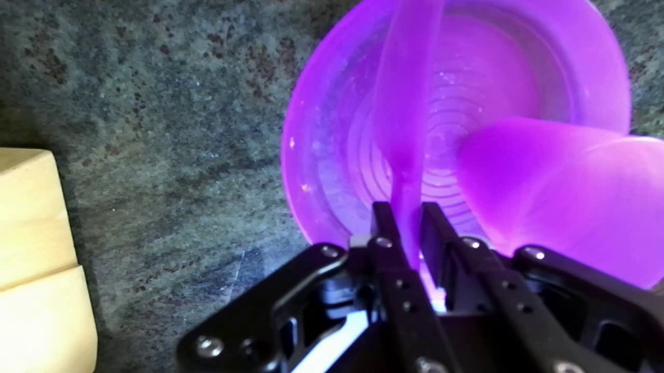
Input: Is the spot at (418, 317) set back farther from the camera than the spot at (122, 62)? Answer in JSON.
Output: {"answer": false}
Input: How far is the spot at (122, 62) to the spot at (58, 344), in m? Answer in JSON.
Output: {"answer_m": 0.192}
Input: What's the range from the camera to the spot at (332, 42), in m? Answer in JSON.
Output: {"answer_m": 0.178}
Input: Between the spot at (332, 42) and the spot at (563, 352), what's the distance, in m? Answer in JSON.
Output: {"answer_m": 0.152}
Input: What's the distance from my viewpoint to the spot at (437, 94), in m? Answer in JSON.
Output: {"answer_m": 0.208}
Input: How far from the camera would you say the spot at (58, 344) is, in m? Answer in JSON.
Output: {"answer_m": 0.255}
